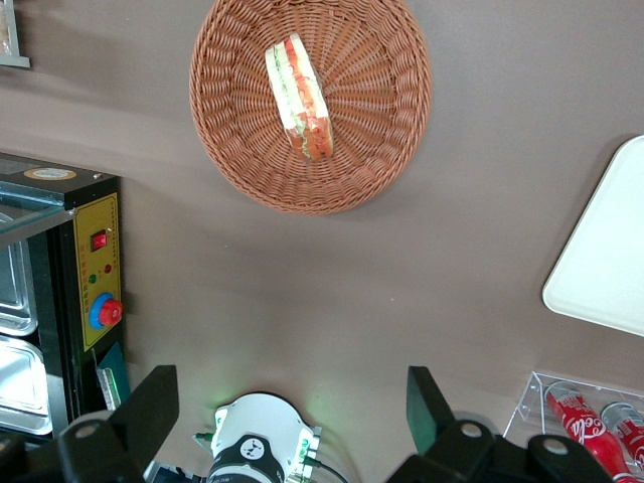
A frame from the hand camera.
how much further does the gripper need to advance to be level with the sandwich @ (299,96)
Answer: 287 millimeters
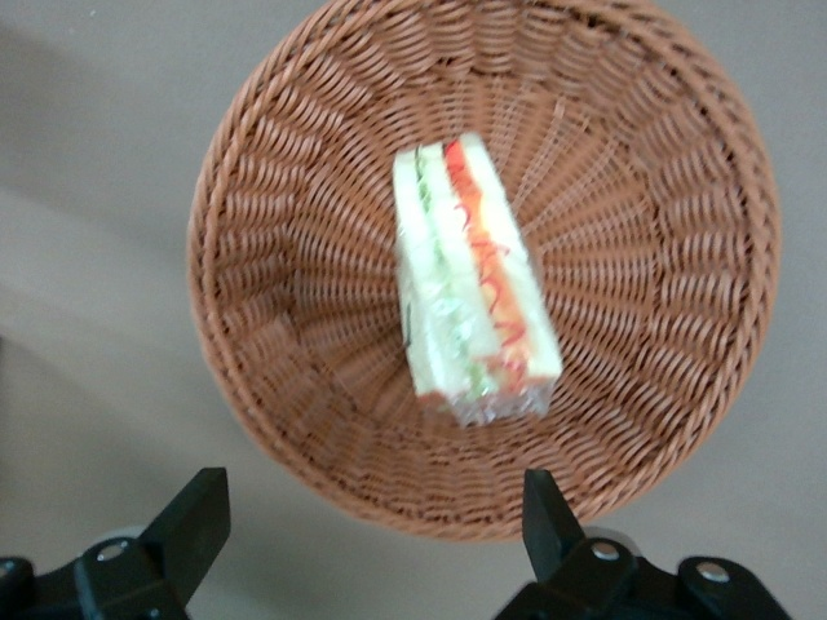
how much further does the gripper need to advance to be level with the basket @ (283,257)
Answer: 147 millimeters
